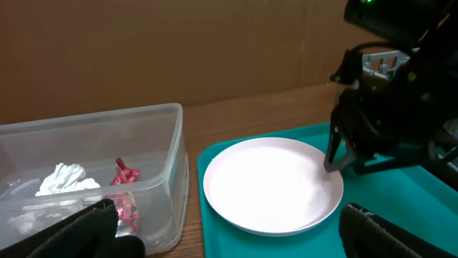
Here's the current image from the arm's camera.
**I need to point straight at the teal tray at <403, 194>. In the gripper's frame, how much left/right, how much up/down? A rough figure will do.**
Right: 9 inches, then down: 5 inches.

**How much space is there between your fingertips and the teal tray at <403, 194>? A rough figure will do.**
12 inches.

